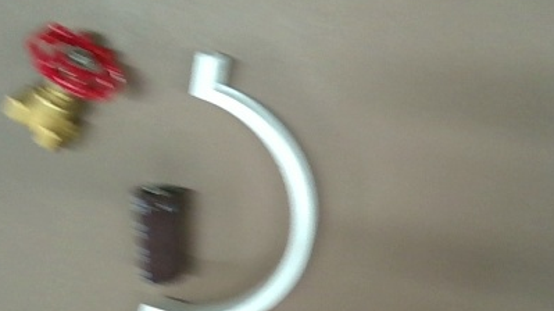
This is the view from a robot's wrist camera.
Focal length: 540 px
(1) Scanning the picture left to right like English text, which would you reach first, the red-handled brass valve or the white curved bracket?
Solution: The red-handled brass valve
(2) Which way, right or left, would the white curved bracket travel in the picture if someone kicked it straight away from the red-handled brass valve?
Solution: Right
(3) With 12 o'clock as straight ahead, which is closer to the direction of the dark brown electrolytic capacitor for a viewer in front of the camera looking back at it: 3 o'clock or 9 o'clock?
Solution: 3 o'clock
(4) Would the dark brown electrolytic capacitor appear on the right or left if this photo were shown mirrored?
Solution: Right
